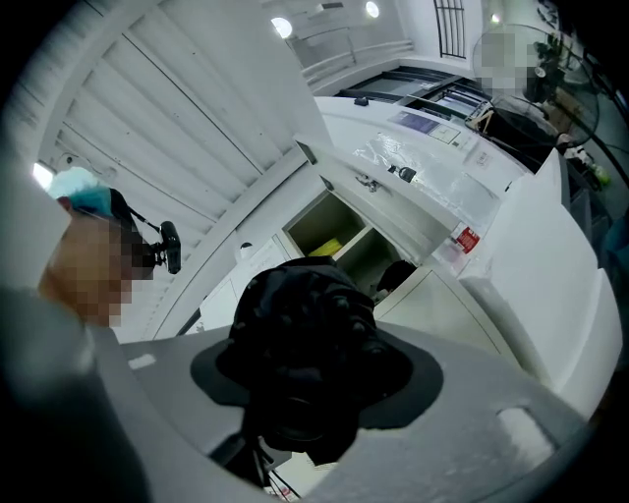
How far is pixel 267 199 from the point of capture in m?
1.366

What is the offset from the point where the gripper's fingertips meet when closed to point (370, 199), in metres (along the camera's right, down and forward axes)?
(0.134, -0.163, 0.214)

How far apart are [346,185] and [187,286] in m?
1.953

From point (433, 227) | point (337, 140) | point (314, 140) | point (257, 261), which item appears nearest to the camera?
point (433, 227)

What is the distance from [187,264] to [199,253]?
26.0cm

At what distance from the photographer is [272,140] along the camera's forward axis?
118.2 cm

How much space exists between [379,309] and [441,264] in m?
0.203

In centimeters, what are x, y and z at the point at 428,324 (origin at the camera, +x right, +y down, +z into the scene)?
(27.4, 18.6, 28.6)

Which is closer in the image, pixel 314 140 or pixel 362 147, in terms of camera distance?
pixel 314 140

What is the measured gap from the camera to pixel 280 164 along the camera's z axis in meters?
1.323

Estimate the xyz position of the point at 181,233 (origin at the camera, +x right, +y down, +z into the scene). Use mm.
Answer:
(-1394, -154, 1250)

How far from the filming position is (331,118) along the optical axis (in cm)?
154.7

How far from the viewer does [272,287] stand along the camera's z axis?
88 mm

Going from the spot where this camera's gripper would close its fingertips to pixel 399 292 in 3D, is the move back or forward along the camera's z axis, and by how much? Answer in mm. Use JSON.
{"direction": "forward", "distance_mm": 235}

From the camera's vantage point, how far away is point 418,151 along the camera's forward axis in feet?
1.743

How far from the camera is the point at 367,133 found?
121.1 cm

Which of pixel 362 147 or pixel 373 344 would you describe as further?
pixel 362 147

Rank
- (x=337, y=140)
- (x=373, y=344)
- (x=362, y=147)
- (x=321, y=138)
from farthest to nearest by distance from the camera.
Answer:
(x=337, y=140) > (x=321, y=138) > (x=362, y=147) > (x=373, y=344)

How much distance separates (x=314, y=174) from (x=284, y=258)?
3.334ft

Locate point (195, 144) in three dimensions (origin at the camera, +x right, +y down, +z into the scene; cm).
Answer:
(-95.0, -82.2, 85.1)

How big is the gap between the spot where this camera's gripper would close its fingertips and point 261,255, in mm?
496

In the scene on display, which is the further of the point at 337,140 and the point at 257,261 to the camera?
the point at 337,140

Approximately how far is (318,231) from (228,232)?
1.069 m

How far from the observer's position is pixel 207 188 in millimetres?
1147

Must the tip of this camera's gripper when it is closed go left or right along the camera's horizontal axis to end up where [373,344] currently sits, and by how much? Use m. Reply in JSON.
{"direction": "right", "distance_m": 0.040}

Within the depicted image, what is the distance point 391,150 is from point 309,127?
817mm

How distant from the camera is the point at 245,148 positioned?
43.49 inches
